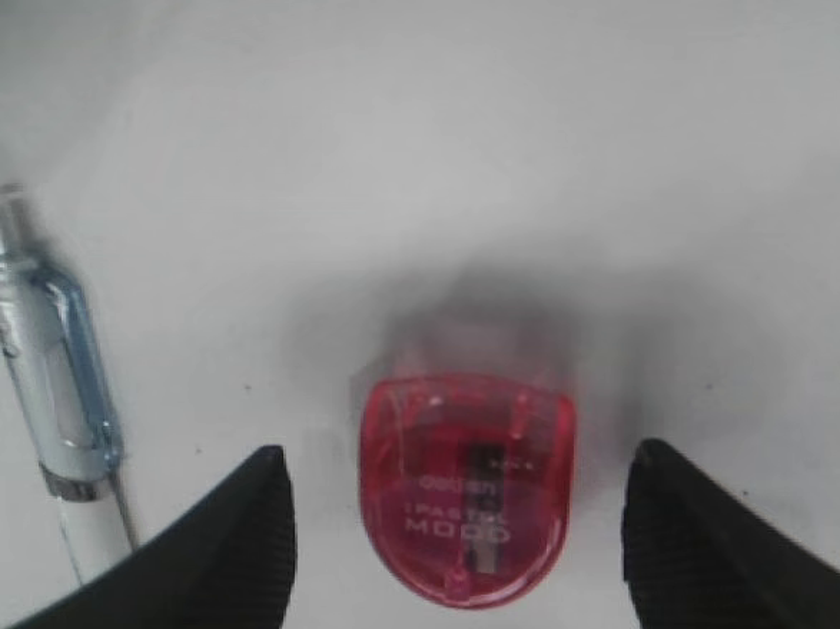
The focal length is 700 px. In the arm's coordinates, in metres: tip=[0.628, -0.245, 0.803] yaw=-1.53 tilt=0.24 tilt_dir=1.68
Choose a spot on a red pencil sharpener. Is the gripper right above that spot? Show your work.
Red pencil sharpener: at (465, 453)
Spot straight below the gripper: (453, 463)
Error right in the image ≈ 0.002 m
Error up in the image ≈ 0.004 m
Image right, in the arm's axes = (cos(yaw), sin(yaw)) = (cos(-1.53), sin(-1.53)) = (0.041, -0.999)
Image up, in the arm's axes = (-sin(yaw), cos(yaw)) = (0.999, 0.041)
Move = error right × image right + error up × image up = 0.002 × (0.041, -0.999) + 0.004 × (0.999, 0.041) = (0.004, -0.002) m
Goal = tip + move = (0.628, -0.245) + (0.004, -0.002) = (0.632, -0.247) m
Distance to move = √(0.004² + (-0.002)²) = 0.004 m
Lined up (within 0.02 m)? 0.004 < 0.02, so yes
